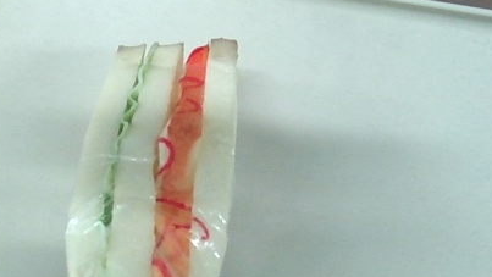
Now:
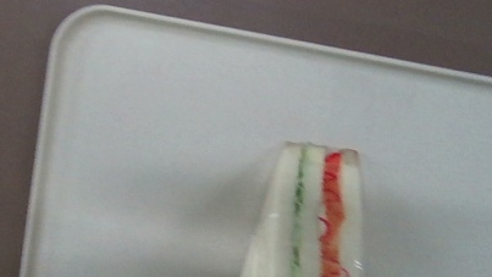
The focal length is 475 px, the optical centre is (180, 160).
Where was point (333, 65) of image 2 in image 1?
[305, 4]
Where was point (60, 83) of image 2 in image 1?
out of view
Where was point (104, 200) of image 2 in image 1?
[37, 185]
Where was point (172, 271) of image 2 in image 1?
hidden
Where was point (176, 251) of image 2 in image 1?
hidden
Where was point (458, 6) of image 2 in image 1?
out of view
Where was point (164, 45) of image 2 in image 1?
out of view
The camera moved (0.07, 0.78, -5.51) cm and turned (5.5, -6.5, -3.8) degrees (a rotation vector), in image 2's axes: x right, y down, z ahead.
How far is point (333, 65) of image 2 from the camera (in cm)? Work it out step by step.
Same point in image 1: (305, 4)
Lens distortion: small
With the camera's turn undone = (305, 4) rotated by (-5.5, 6.5, 3.8) degrees = (369, 59)
Shift in x = 369 - 333 = 36 px
Pixels from centre = 369 - 180 = 189 px
Depth = (focal length · move right - pixels from centre · move ahead) / shift = (475 · 0.07 - 189 · (-5.51)) / 36 = (33.25 - (-1041.39)) / 36 = 1074.64 / 36 = 29.9 cm
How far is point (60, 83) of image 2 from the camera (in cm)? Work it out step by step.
Same point in image 1: out of view, so can't triangulate
Estimated depth ≈ 31.6 cm
